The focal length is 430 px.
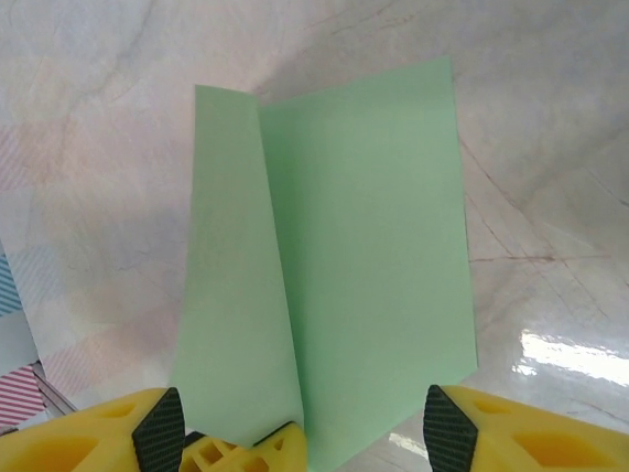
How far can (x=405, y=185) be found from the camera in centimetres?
14.7

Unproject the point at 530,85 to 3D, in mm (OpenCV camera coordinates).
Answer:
(56, -39, 116)

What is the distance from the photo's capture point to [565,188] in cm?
11.7

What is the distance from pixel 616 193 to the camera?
110 mm

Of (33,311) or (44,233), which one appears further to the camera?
(33,311)

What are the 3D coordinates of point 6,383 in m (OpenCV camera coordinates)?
(-0.459, 0.219, 0.615)

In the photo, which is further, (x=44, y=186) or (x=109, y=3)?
(x=44, y=186)

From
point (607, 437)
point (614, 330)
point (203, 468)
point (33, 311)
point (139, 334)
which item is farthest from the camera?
point (33, 311)

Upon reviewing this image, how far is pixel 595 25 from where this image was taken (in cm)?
10.4

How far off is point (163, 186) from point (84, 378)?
340 millimetres

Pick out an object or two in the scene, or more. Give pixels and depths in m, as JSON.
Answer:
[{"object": "paper", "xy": [356, 255], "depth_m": 0.169}]

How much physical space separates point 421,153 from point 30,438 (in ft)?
0.406

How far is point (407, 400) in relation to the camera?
174mm

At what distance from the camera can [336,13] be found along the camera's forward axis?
146 mm

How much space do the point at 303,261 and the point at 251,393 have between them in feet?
0.196

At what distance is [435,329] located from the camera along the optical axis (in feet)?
0.511

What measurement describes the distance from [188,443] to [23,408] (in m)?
0.616

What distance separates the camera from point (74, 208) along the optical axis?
34.3 centimetres
